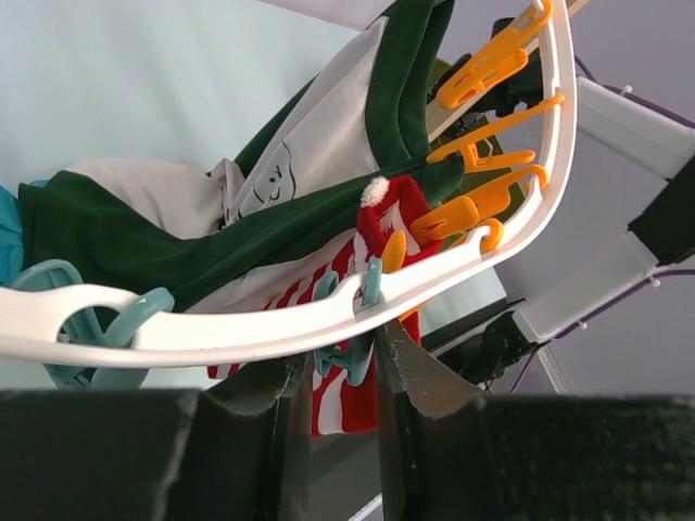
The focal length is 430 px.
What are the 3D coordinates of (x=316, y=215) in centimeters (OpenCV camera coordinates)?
(-1.5, -2.4, 20.6)

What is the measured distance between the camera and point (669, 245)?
1.513 ft

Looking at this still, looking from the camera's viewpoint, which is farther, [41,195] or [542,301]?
[542,301]

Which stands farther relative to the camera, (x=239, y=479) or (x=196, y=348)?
(x=196, y=348)

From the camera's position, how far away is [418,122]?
0.747ft

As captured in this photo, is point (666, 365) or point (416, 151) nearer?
point (416, 151)

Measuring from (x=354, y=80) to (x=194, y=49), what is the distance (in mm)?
490

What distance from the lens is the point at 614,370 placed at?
31.23 inches

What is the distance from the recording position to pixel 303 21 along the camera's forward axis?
2.682 ft

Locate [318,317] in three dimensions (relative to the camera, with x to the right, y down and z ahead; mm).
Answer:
(-7, 13, 110)

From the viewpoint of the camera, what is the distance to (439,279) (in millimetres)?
136

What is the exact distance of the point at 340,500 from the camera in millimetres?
464

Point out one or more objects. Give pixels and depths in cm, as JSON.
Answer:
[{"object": "teal clip", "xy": [357, 359], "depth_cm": 13.2}, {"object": "green-and-white garment", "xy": [163, 233], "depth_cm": 41.0}]

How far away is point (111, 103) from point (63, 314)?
50.4cm

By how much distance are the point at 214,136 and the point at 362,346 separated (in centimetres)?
51.0

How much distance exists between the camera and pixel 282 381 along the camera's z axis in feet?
0.279

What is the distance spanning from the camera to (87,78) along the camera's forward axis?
480 mm

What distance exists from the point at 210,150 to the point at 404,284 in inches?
19.18
